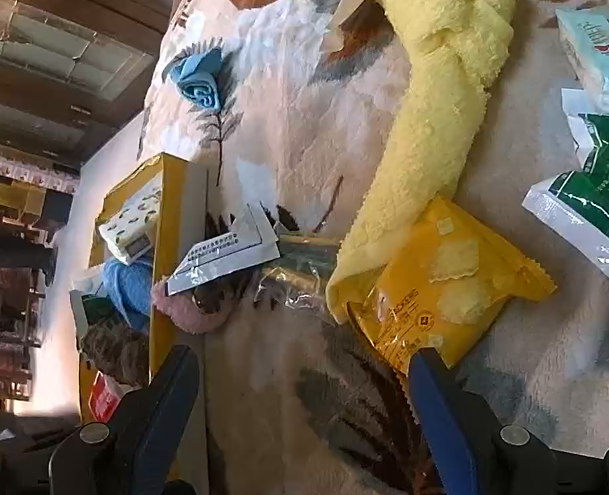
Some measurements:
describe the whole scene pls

Two dark gripper fingers come in from the bottom edge over a pale blanket with a dark leafy pattern. A twisted yellow towel, an orange packet, a silvery-white packet and a small blue cloth lie on it, with green and white packets at the right edge. On the left, a yellow-sided box holds cloths and other packets, and the room's floor and some furniture show beyond it.

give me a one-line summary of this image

A gripper's two dark fingers reach over a patterned blanket scattered with packets and cloths, with a filled box on the left.

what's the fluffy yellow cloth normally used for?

Drying or wiping things.

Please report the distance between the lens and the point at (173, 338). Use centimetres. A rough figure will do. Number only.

26

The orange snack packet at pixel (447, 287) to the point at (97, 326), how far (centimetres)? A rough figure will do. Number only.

24

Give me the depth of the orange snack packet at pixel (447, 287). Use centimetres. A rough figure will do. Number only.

15

